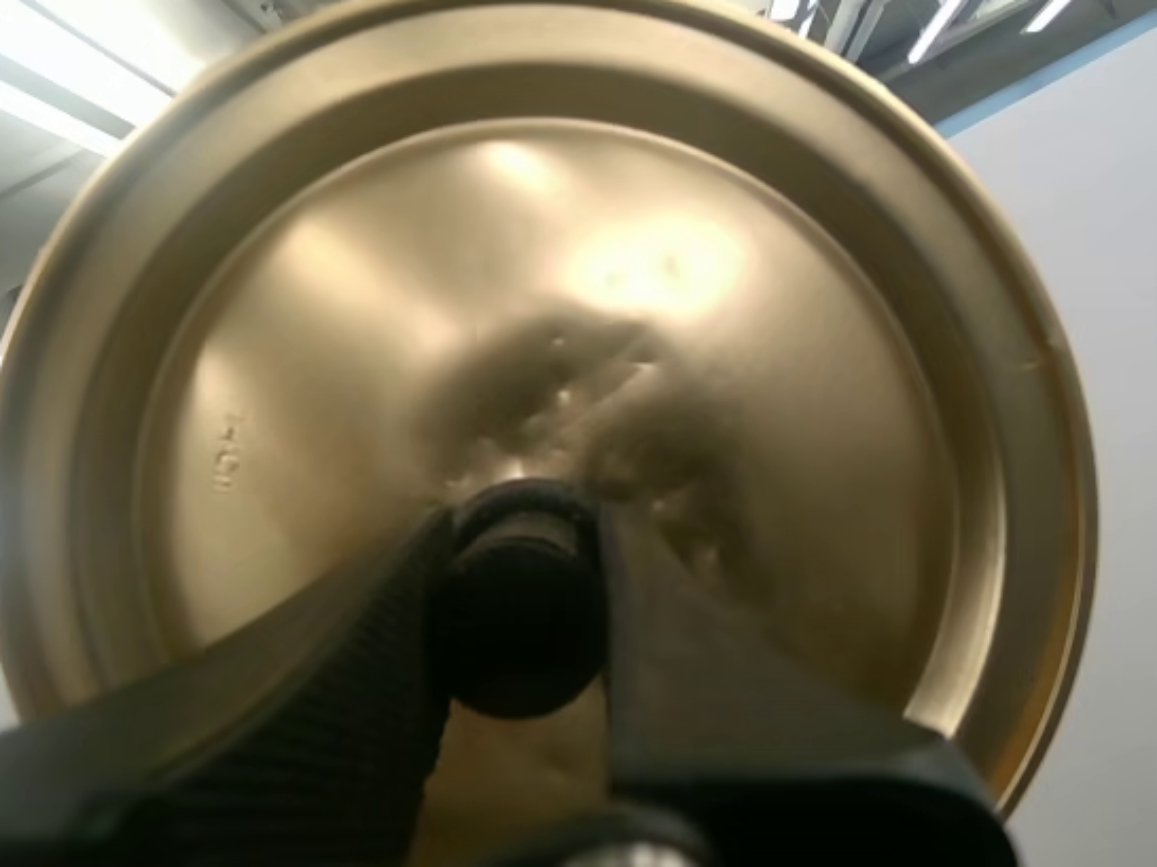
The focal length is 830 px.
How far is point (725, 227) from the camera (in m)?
0.133
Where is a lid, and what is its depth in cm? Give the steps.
Pixel: (596, 232)
Opposite edges: (15, 319), (1083, 416)
Size in the image = √((1083 - 15)² + (416 - 319)²) = 1072 px
Real size ≈ 16.4 cm
Depth = focal length · real size / size in the image = 830 · 16.4 / 1072 = 12.7 cm
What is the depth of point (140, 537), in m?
0.137
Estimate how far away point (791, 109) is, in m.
0.125
